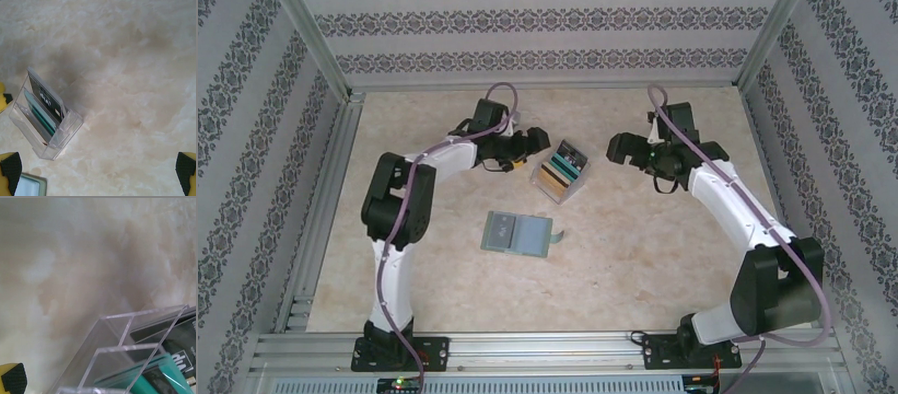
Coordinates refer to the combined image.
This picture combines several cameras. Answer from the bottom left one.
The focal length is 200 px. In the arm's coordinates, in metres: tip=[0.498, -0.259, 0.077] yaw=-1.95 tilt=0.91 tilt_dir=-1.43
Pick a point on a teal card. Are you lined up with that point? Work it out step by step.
Teal card: at (165, 392)
Spot straight below the gripper: (50, 350)
Offset right in the image ≈ 0.060 m
Offset up in the image ≈ -0.033 m
Image right, in the arm's axes = (cos(yaw), sin(yaw)) = (cos(-1.95), sin(-1.95)) = (-0.370, -0.929)
Image up, in the arm's axes = (-sin(yaw), cos(yaw)) = (0.929, -0.370)
Move = offset right × image right + offset up × image up = 0.060 × (-0.370, -0.929) + (-0.033) × (0.929, -0.370) = (-0.053, -0.044) m
Target = tip + move = (0.498, -0.259) + (-0.053, -0.044) = (0.445, -0.303) m
Distance to move = √((-0.053)² + (-0.044)²) = 0.069 m
Lined up (within 0.02 m)? 0.069 ≥ 0.02, so no
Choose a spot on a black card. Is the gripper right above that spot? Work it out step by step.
Black card: at (190, 341)
Spot straight below the gripper: (50, 350)
Offset right in the image ≈ 0.070 m
Offset up in the image ≈ 0.004 m
Image right, in the arm's axes = (cos(yaw), sin(yaw)) = (cos(-1.95), sin(-1.95)) = (-0.370, -0.929)
Image up, in the arm's axes = (-sin(yaw), cos(yaw)) = (0.929, -0.370)
Move = offset right × image right + offset up × image up = 0.070 × (-0.370, -0.929) + 0.004 × (0.929, -0.370) = (-0.022, -0.067) m
Target = tip + move = (0.498, -0.259) + (-0.022, -0.067) = (0.476, -0.326) m
Distance to move = √((-0.022)² + (-0.067)²) = 0.071 m
Lined up (within 0.02 m)? 0.071 ≥ 0.02, so no
